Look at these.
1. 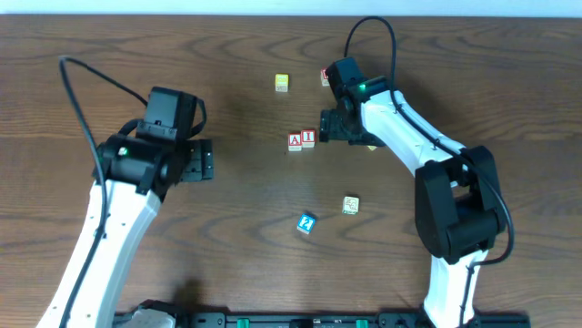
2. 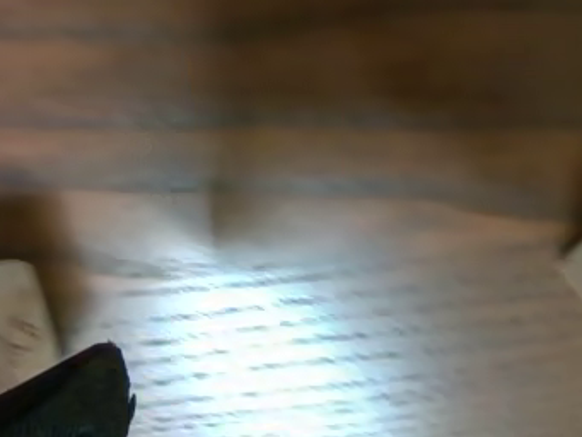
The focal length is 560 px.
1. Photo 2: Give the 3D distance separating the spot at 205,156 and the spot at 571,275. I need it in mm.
83
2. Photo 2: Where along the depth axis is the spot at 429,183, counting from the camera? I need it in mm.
119
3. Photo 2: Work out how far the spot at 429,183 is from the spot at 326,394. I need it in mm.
58
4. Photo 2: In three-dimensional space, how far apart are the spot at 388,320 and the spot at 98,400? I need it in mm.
63
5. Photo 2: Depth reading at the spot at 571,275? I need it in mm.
113
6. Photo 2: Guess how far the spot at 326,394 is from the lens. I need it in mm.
139
